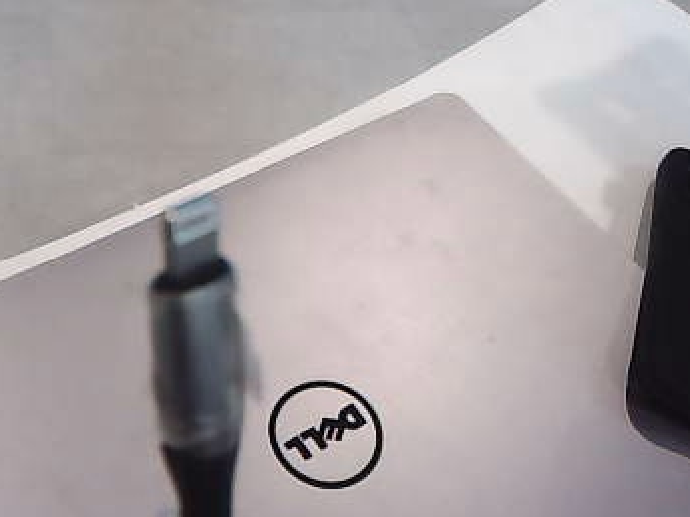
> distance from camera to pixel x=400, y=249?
37.4 cm
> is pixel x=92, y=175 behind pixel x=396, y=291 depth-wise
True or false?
true
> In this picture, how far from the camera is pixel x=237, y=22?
149.2 cm
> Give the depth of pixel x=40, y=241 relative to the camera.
116.8 cm
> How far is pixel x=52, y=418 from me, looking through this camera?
30.4 cm
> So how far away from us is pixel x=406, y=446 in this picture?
32.3 cm
